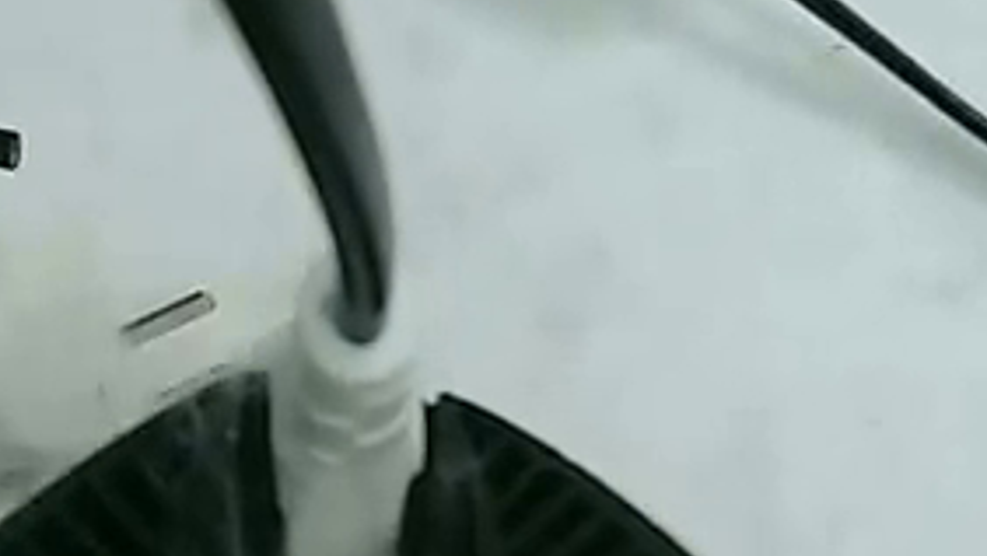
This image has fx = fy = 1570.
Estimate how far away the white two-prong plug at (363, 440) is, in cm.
12.2
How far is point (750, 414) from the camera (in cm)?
22.8
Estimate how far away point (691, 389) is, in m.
0.230
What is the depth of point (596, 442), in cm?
22.9
